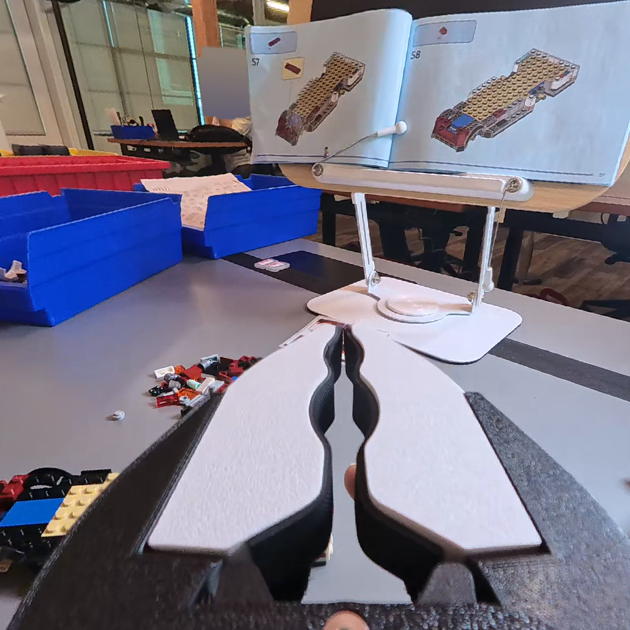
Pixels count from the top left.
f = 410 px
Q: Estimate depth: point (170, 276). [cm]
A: Roughly 62.5 cm.
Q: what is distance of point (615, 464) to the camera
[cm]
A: Somewhere near 25.2 cm.
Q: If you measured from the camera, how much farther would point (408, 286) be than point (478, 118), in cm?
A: Around 21.2 cm, I think.
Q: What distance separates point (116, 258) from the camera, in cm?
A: Somewhere near 54.7 cm.
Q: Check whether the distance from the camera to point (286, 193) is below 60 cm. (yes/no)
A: No
